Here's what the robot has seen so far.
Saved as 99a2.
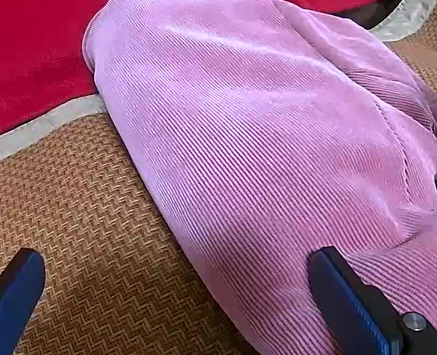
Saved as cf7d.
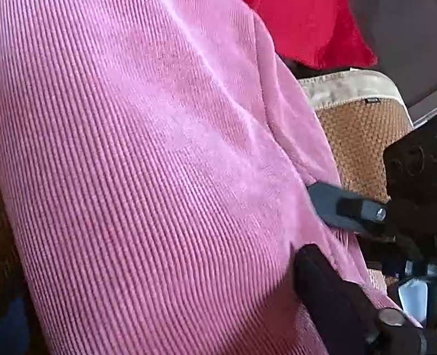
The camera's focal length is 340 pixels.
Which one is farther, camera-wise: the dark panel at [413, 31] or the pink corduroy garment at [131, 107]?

dark panel

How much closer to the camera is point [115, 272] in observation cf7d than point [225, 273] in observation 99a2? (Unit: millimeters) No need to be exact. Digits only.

35

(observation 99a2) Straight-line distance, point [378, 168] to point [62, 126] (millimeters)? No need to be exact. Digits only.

260

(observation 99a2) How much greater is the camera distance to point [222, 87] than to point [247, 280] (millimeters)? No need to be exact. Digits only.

45

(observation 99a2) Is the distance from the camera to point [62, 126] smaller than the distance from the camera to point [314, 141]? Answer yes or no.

no

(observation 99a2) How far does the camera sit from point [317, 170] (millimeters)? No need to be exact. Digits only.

122

